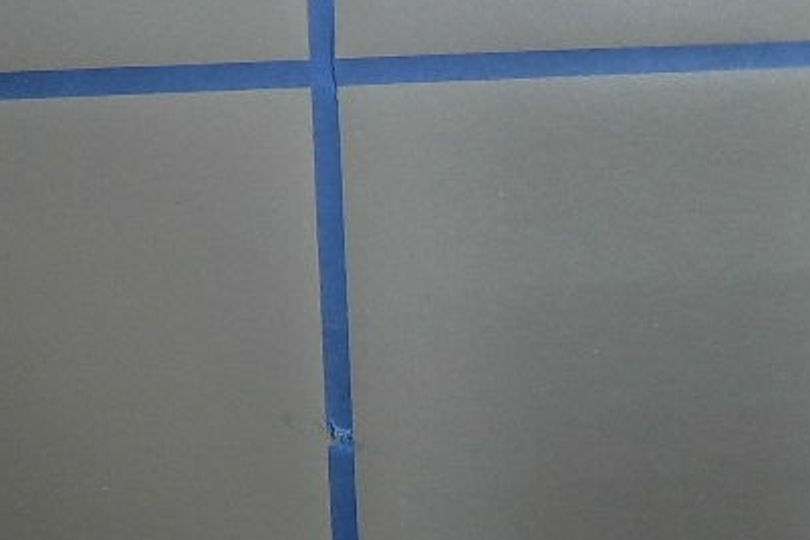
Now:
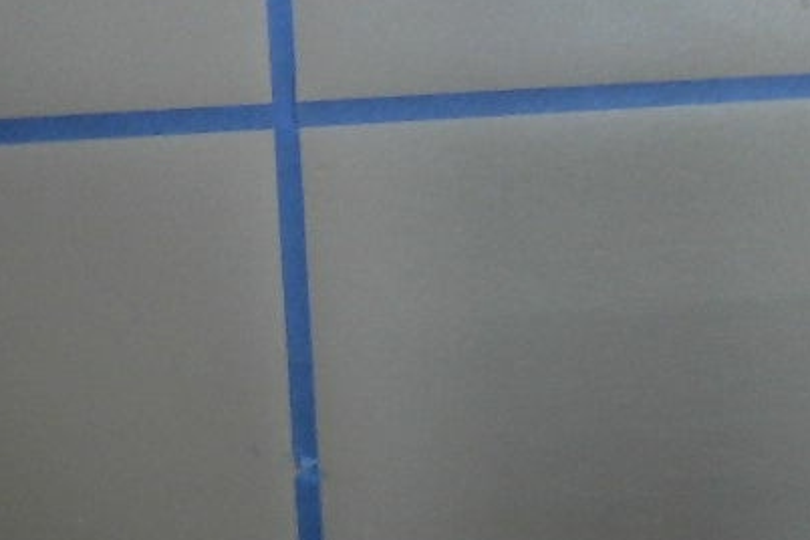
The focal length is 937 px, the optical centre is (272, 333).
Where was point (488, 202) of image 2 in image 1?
[533, 167]
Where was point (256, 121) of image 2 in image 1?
[292, 79]
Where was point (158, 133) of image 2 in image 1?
[190, 90]
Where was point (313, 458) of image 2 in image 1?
[347, 428]
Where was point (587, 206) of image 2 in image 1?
[635, 173]
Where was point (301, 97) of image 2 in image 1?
[340, 54]
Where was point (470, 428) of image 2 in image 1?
[510, 402]
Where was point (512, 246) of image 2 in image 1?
[557, 214]
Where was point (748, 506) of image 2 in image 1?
[792, 486]
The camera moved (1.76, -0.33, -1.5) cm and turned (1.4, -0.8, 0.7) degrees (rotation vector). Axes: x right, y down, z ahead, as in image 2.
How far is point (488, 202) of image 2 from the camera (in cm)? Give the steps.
In image 1: (533, 167)
Lens distortion: small
With the camera's turn undone = (533, 167) rotated by (-1.4, 0.8, -0.7) degrees = (544, 187)
Shift in x = 544 - 488 = 56 px
Pixels from centre = 544 - 272 = 272 px
Depth = (focal length · move right - pixels from centre · move ahead) / shift = (937 · 1.76 - 272 · (-1.5)) / 56 = (1649.12 - (-408)) / 56 = 2057.12 / 56 = 36.7 cm
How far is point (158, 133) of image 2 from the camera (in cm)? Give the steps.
In image 1: (190, 90)
Lens distortion: small
With the camera's turn undone = (190, 90) rotated by (-1.4, 0.8, -0.7) degrees = (201, 115)
Shift in x = 201 - 158 = 43 px
Pixels from centre = 201 - 272 = -71 px
Depth = (focal length · move right - pixels from centre · move ahead) / shift = (937 · 1.76 - (-71) · (-1.5)) / 43 = (1649.12 - 106.5) / 43 = 1542.62 / 43 = 35.9 cm
